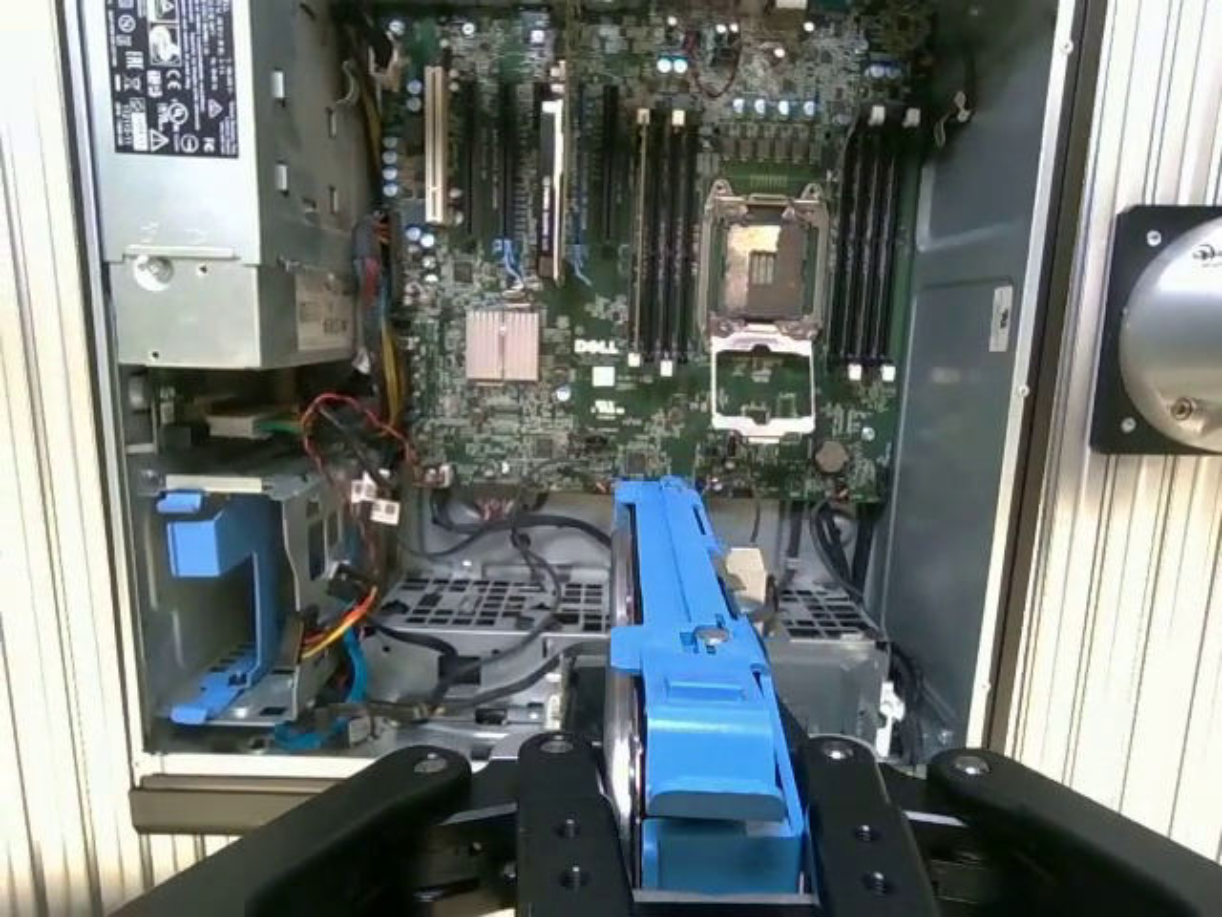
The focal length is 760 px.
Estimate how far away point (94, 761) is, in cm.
35.6
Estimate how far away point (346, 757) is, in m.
0.359
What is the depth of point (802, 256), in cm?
46.5
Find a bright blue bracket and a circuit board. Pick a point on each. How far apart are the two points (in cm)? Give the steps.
Bright blue bracket: pixel (722, 831), depth: about 9.7 cm
Circuit board: pixel (642, 201), depth: about 45.7 cm
Gap across the image: about 20.9 cm
Depth gap = 45.7 - 9.7 = 36.0 cm
Straight-line distance = sqrt(gap across the image^2 + depth gap^2) = sqrt(20.9^2 + 36.0^2) = 41.6 cm
